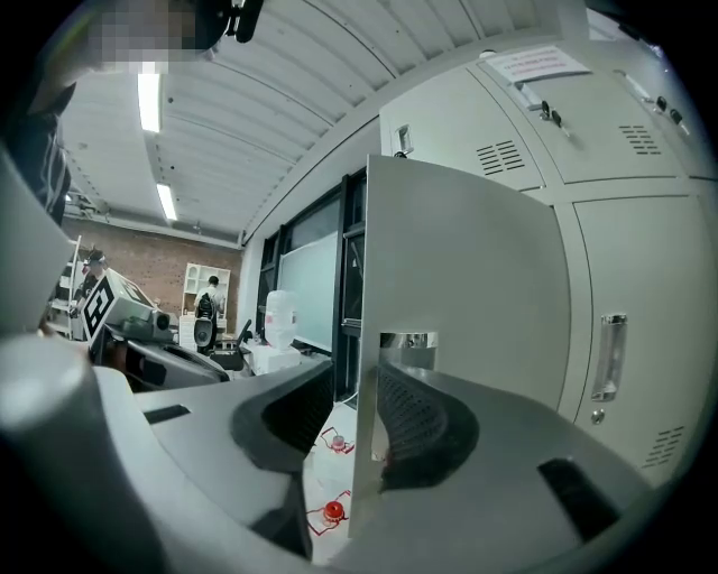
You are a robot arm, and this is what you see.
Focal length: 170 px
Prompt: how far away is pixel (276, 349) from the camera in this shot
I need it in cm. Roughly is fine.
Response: 121 cm

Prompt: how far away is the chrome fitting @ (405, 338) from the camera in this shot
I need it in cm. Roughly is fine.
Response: 11 cm

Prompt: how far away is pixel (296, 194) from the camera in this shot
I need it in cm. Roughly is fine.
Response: 206 cm

